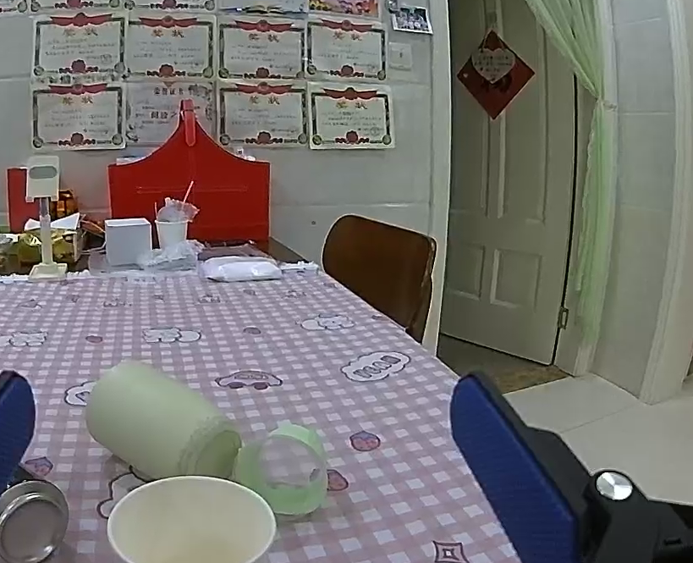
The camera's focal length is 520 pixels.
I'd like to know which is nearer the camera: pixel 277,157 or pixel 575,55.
Pixel 277,157.

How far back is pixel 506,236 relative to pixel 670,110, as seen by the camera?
0.70 m.

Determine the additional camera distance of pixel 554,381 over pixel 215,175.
0.98 m.

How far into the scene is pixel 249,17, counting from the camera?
1.38 m.

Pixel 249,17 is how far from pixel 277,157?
0.43 m.

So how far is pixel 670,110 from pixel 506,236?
1.00 m.

